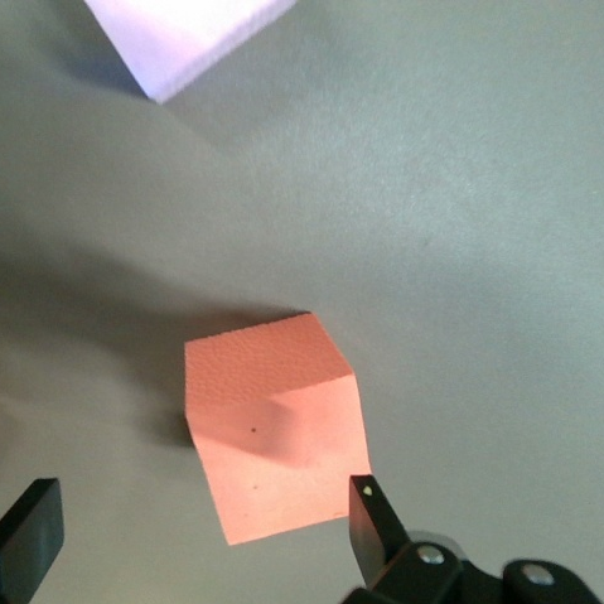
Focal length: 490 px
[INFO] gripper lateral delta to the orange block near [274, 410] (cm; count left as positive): -2.3
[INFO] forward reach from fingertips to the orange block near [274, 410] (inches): 0.3
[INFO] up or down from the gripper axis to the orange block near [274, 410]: up
